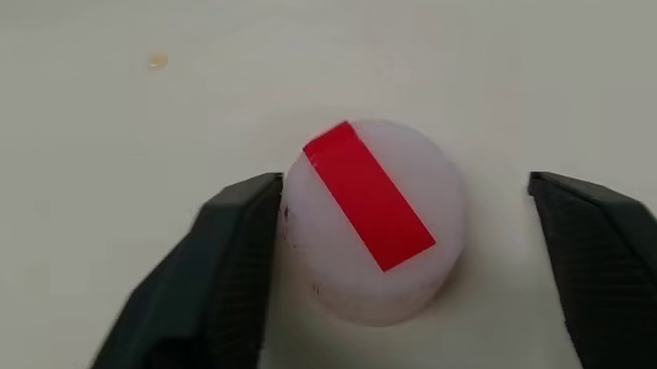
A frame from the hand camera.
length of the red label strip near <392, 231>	2.9 cm.
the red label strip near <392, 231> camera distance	8.5 cm.
